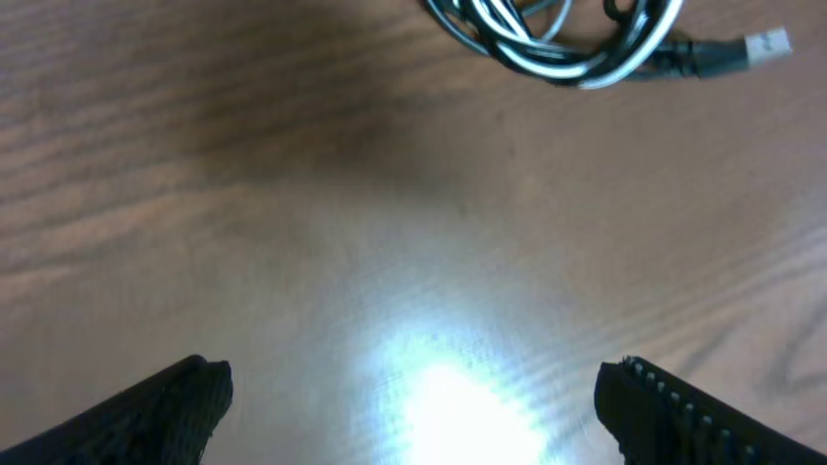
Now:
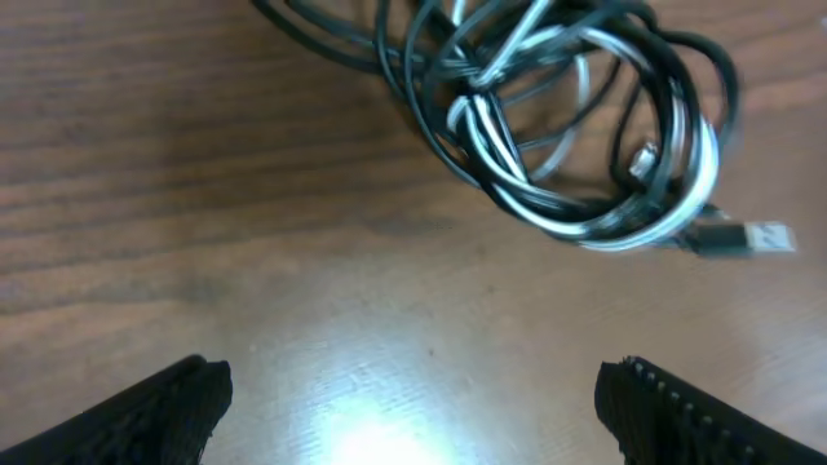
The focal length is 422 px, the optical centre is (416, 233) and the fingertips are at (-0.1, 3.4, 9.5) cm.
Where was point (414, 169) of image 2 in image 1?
[429, 50]
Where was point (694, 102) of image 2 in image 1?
out of view
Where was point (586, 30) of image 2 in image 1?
out of view
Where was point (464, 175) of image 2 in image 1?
[474, 44]
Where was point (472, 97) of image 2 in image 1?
out of view
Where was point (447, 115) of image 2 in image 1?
out of view
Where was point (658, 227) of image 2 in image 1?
[643, 50]
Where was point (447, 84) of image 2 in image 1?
out of view
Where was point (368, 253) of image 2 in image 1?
[396, 130]
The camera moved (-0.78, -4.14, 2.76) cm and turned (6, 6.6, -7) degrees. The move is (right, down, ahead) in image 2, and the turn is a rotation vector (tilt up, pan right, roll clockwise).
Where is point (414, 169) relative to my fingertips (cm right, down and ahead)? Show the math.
Match in image 1: (429, 50)
Lens distortion: small
Corrected for the turn = (429, 50) rotated by (-6, -6.6, 7) degrees = (400, 100)
Disparity in y = 100 − 169 = -69 px
Pixels from centre = 100 − 233 = -133 px
Depth = (focal length × move down − pixels from centre × move ahead) ÷ disparity = (422 × (-4.14) − (-133) × 2.76) ÷ (-69) = (-1747.08 − (-367.08)) ÷ (-69) = -1380 ÷ (-69) = 20.0 cm
Right of the camera = (x − centre x) × depth ÷ focal length = (414 − 416) × 20.0 ÷ 422 = -0.1 cm
Down from the camera = (y − centre y) × depth ÷ focal length = (169 − 233) × 20.0 ÷ 422 = -3.0 cm
Offset = (right, down, depth) − fingertips = (-0.1, -3.0, 20.0) − (-0.1, 3.4, 9.5) = (0.0, -6.4, 10.5) cm
Between the fingers? no
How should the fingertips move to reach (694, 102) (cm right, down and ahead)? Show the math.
Match in image 1: out of view, so can't triangulate
Depth ≈ 14.0 cm
Right of the camera ≈ 9.4 cm
Down from the camera ≈ -4.4 cm
Offset = (right, down, depth) − fingertips = (9.4, -4.4, 14.0) − (-0.1, 3.4, 9.5) = (9.5, -7.8, 4.5) cm
Between the fingers? no
